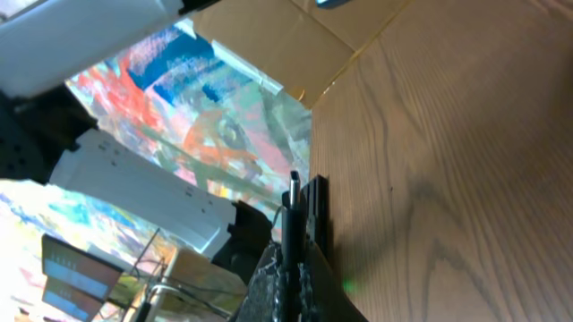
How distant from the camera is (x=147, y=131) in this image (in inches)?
40.75

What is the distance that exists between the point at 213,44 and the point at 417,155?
0.634 meters

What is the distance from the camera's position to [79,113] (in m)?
0.308

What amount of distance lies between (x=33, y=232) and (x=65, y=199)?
0.423m

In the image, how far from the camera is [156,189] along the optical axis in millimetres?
324

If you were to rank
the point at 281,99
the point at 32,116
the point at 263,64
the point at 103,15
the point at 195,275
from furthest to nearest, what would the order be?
the point at 195,275, the point at 281,99, the point at 263,64, the point at 32,116, the point at 103,15

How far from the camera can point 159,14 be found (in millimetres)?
226

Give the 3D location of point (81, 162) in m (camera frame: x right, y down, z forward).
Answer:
(-0.202, 0.003, 0.288)

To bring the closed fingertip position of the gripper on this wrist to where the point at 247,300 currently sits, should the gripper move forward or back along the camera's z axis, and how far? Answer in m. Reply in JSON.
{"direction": "back", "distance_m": 0.032}

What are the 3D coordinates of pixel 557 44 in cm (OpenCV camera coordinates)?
(28.3, -11.9, 29.9)

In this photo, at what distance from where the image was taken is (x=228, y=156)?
3.509 ft

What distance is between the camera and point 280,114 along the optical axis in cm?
93.9

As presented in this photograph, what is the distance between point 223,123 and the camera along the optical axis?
983 mm

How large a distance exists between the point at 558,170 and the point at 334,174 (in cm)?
34.5

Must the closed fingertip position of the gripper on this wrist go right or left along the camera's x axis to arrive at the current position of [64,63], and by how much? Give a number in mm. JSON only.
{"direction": "left", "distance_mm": 183}

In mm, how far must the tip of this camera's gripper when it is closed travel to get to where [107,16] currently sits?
237

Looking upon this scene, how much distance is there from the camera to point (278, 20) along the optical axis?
73.4 cm

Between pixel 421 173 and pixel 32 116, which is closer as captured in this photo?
pixel 32 116

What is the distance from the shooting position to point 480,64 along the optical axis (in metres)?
0.376

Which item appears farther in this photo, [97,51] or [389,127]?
[389,127]

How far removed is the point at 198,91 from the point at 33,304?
235.2cm

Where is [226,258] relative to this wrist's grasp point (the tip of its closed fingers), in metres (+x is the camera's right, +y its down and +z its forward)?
(-0.068, 0.085, 0.256)

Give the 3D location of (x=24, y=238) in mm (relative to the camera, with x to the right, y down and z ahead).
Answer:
(-1436, 437, 1595)

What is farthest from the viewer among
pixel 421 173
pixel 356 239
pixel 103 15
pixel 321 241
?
pixel 321 241

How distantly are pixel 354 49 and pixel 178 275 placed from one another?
47.78 inches

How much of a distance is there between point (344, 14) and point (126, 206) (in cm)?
65.0
